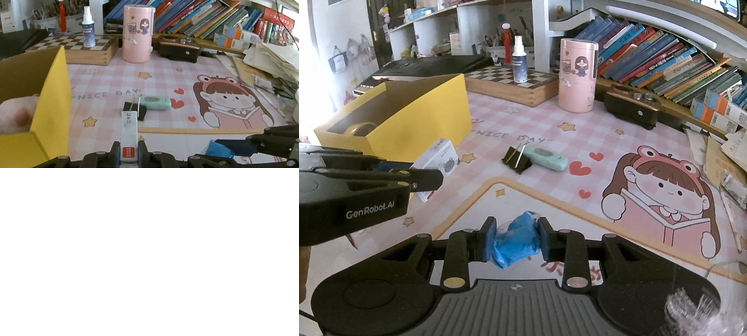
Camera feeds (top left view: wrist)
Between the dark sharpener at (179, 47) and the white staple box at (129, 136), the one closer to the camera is the white staple box.
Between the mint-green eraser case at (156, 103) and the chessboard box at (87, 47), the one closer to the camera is the mint-green eraser case.
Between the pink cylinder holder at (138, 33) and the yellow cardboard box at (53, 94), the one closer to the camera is the yellow cardboard box.
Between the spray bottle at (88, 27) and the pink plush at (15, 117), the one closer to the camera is the pink plush.
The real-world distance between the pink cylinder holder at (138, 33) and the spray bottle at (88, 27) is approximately 5.3 inches.
